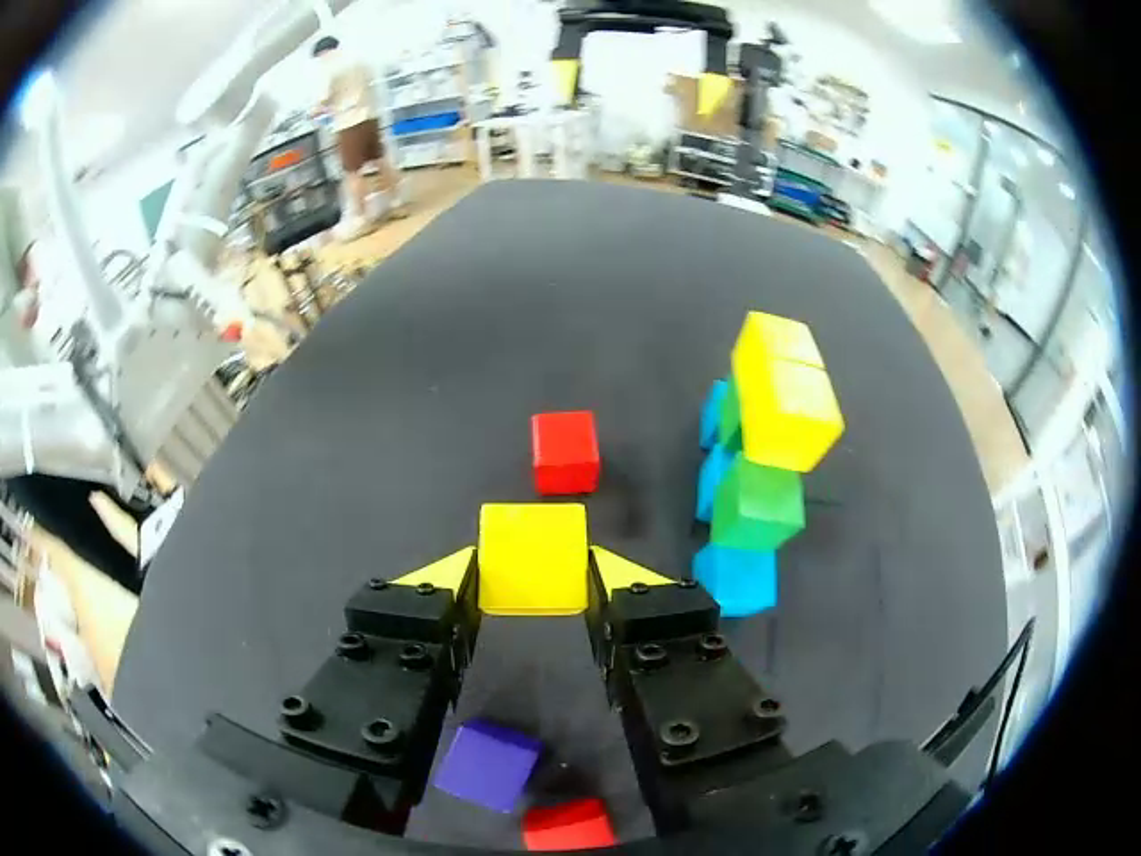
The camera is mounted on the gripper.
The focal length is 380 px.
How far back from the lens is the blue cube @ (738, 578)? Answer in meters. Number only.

0.130

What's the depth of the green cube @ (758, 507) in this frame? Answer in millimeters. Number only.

120

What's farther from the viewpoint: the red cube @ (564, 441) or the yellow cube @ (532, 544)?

red cube

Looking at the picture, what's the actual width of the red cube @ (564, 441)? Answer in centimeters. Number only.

3.0

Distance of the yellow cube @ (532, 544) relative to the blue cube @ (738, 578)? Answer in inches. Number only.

3.6

